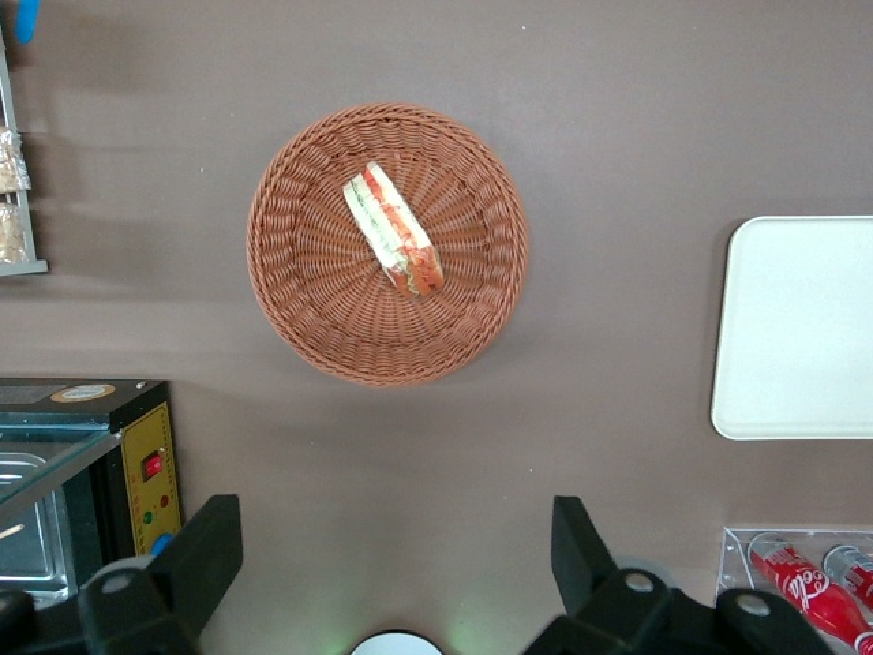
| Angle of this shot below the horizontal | 78 degrees |
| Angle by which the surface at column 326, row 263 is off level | 2 degrees |
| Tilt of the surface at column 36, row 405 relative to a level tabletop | 88 degrees |
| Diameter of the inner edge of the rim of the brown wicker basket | 273 millimetres |
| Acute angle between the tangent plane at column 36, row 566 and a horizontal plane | 4 degrees |
